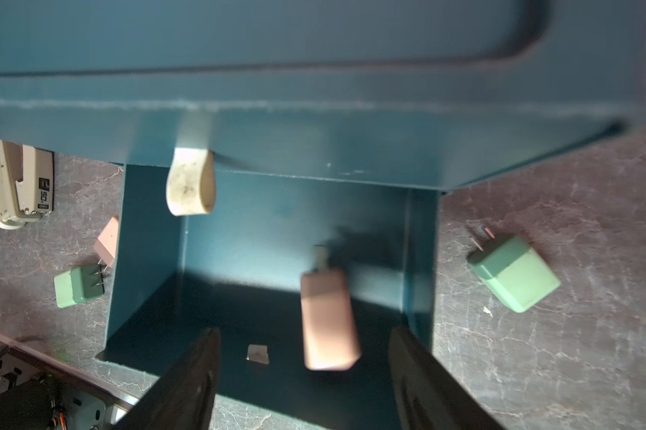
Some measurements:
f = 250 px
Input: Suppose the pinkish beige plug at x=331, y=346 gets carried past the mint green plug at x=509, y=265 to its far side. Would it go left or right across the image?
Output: right
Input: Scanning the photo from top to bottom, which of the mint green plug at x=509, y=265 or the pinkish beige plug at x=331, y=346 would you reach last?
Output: the pinkish beige plug
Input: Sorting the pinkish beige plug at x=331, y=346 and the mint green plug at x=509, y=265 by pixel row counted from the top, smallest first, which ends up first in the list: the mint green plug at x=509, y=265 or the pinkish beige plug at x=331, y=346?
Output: the mint green plug
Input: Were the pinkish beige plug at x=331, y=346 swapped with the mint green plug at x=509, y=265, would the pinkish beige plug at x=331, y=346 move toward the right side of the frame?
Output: yes
